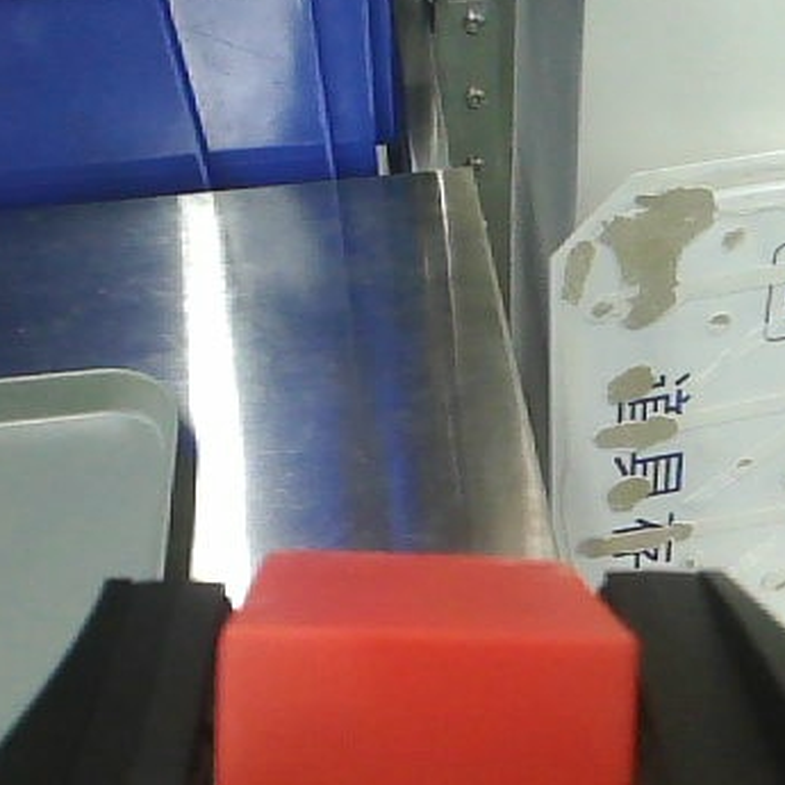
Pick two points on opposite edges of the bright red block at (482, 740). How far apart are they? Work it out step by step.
Real size ≈ 3.2 cm
Edge pixels: (217, 740), (638, 740)
Apparent size = 638 − 217 = 421 px
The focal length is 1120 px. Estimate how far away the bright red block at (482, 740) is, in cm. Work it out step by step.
Depth = focal length × real size ÷ apparent size = 1120 × 3.2 ÷ 421 = 8.5 cm
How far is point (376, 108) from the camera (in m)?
0.56
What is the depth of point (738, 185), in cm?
85.6
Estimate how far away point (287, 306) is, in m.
0.49
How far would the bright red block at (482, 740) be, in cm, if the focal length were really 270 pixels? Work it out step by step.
Depth = focal length × real size ÷ apparent size = 270 × 3.2 ÷ 421 = 2.1 cm
